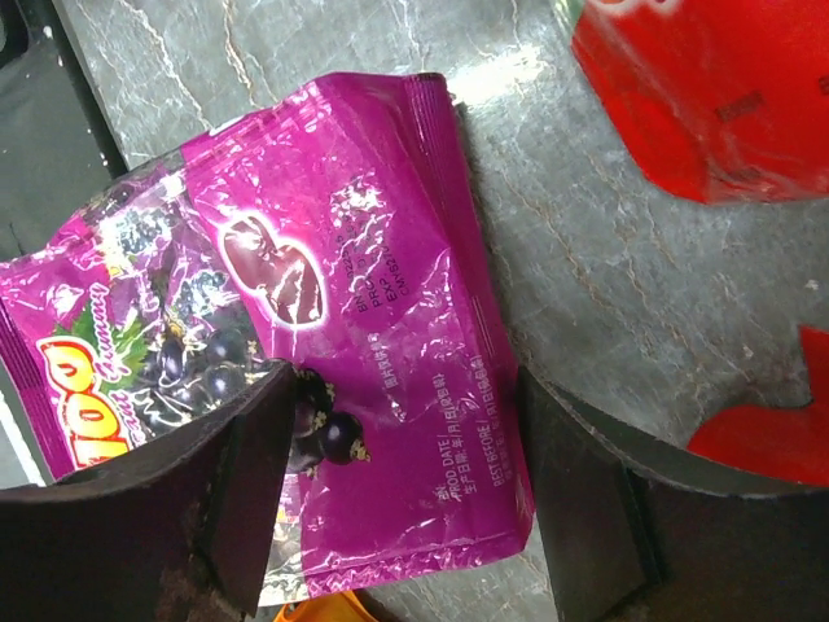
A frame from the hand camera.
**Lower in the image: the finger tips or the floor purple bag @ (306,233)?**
The finger tips are lower in the image.

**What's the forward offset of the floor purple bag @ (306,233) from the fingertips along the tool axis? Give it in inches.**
Along the gripper's pointing direction, the floor purple bag @ (306,233) lies ahead of the fingertips by 0.9 in.

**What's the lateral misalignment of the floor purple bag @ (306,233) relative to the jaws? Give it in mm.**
The side-to-side move that centers the gripper on the floor purple bag @ (306,233) is 26 mm to the left.

